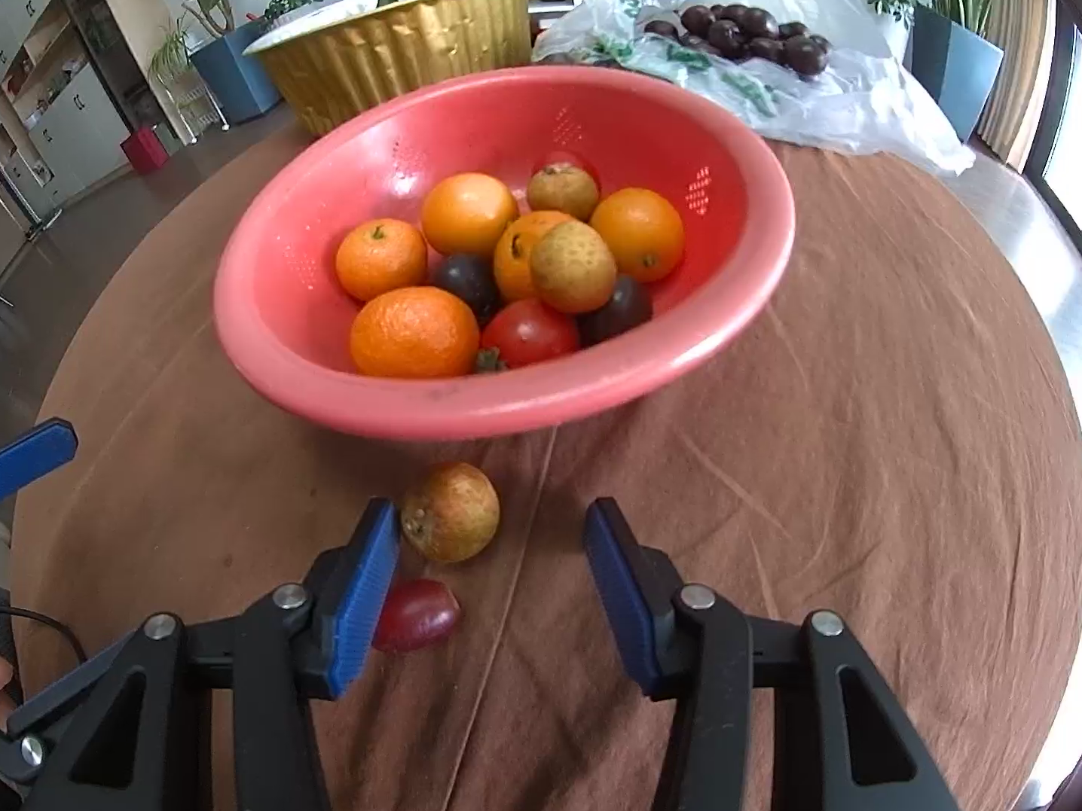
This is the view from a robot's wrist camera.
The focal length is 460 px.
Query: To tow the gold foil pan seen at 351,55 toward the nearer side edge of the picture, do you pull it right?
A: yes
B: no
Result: B
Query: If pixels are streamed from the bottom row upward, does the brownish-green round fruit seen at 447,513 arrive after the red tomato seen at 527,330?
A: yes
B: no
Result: B
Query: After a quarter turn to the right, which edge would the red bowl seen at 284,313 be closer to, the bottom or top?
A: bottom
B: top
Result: B
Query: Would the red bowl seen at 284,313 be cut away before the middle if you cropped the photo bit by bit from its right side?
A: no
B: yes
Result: A
